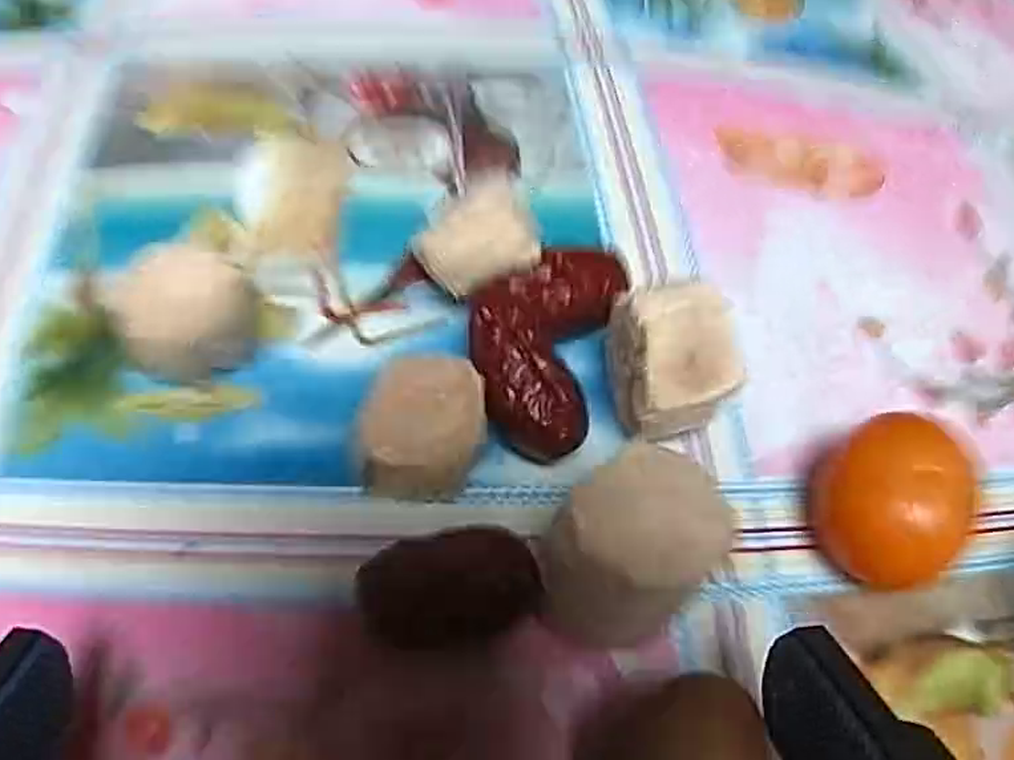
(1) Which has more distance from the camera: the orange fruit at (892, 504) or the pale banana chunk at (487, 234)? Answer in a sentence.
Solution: I'd go with the pale banana chunk.
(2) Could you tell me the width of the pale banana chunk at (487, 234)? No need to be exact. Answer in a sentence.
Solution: It measures about 0.02 m.
